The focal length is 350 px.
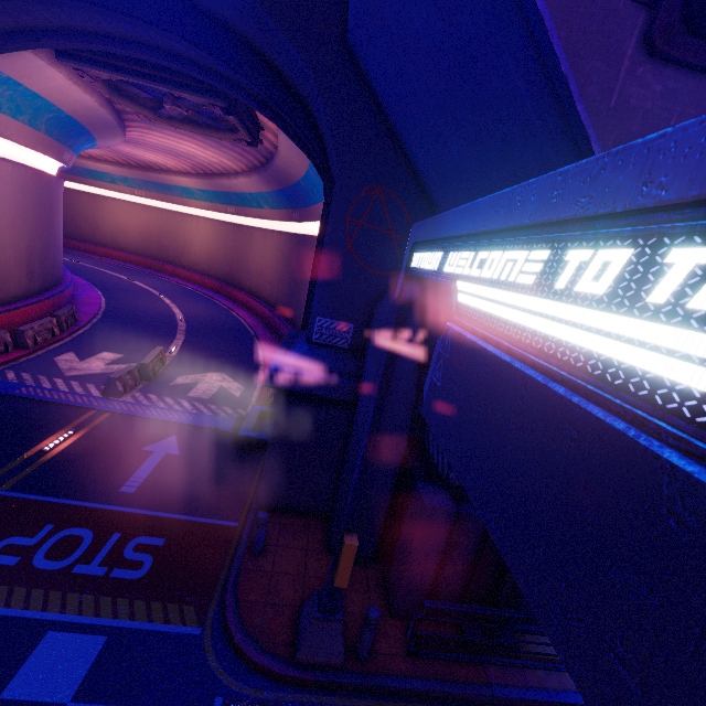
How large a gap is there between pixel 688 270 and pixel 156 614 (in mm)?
8625

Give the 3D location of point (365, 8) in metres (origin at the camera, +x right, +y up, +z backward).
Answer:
(0.19, 5.29, -5.42)

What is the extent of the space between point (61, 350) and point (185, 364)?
532 cm

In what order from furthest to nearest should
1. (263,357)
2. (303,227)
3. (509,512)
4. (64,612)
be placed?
(303,227)
(263,357)
(64,612)
(509,512)

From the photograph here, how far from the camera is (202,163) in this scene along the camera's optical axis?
31.0m

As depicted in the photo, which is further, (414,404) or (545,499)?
(414,404)

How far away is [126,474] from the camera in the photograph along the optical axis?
9.59 metres

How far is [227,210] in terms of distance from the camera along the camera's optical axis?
36500 mm

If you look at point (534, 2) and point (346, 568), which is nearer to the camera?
point (534, 2)

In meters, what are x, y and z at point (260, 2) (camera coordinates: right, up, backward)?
(-1.75, 6.66, -6.71)

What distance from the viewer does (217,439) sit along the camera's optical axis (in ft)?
39.8

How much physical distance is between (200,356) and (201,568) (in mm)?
13709

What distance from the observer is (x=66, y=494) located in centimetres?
854

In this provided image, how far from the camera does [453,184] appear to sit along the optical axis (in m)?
6.21

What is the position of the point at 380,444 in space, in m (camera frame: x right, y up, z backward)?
(0.57, -1.92, -7.44)

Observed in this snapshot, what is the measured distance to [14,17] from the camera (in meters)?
9.80

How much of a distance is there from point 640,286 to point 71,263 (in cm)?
4933

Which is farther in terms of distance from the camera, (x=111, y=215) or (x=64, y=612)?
(x=111, y=215)

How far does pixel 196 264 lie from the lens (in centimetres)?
4153

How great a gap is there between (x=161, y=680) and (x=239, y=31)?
1330 cm

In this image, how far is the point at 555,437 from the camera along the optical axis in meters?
1.31

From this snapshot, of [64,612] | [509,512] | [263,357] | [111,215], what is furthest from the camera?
[111,215]

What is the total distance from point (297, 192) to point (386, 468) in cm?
2003
